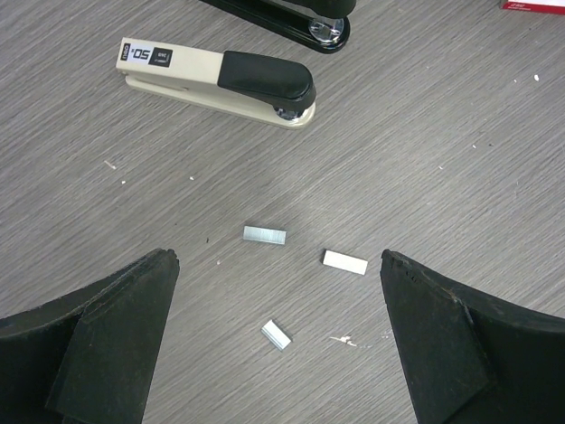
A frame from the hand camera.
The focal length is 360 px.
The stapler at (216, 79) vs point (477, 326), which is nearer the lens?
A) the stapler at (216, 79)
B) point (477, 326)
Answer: B) point (477, 326)
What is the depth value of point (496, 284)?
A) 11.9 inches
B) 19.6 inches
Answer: A) 11.9 inches
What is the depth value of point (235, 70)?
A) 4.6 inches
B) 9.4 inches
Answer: B) 9.4 inches
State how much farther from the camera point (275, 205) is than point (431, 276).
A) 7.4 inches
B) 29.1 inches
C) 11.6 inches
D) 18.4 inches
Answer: A) 7.4 inches
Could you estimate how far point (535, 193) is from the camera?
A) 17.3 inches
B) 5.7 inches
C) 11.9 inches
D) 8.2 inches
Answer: C) 11.9 inches
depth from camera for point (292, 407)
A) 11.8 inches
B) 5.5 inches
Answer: A) 11.8 inches
